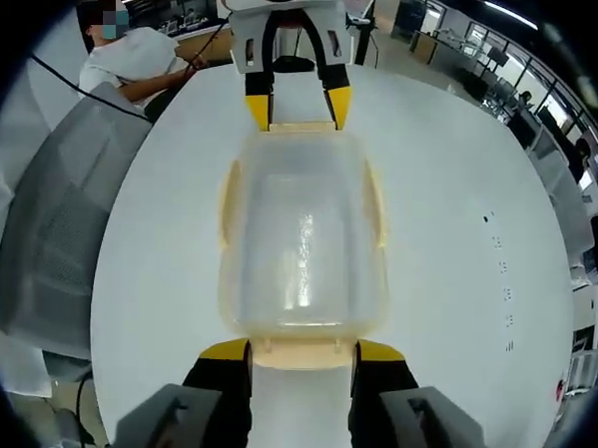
Prompt: Say the depth of the point at column 274, row 88.
Response: I'd say 0.362 metres.

Prompt: Camera distance of the point at column 250, row 231?
Response: That's 0.216 metres.

Prompt: Work out whether the point at column 391, row 197 or the point at column 304, row 290 is the more distant one.
Response: The more distant is the point at column 391, row 197.

